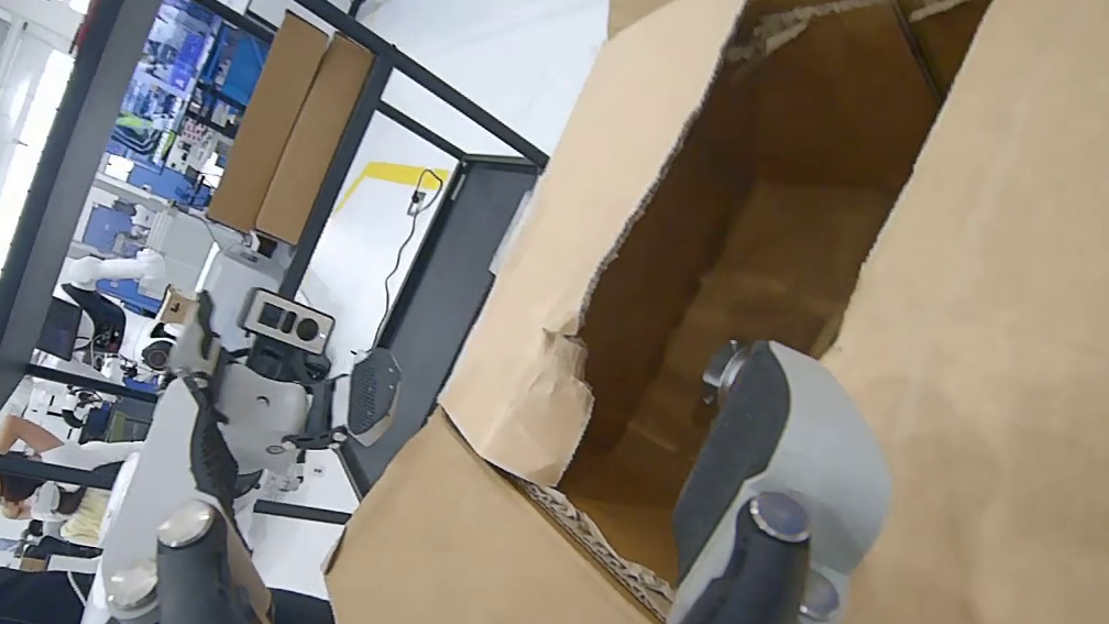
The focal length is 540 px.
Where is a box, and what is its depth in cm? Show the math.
Position in the image: (299, 45)
Endpoints: (226, 224), (308, 23)
Apparent size = sqrt((308 - 226)^2 + (224 - 23)^2) = 217 px
True size ≈ 29.2 cm
Distance from the camera = focal length * true size / apparent size = 540 * 29.2 / 217 = 72.7 cm
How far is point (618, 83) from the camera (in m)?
0.267
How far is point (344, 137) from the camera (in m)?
0.732
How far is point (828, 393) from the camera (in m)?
0.086
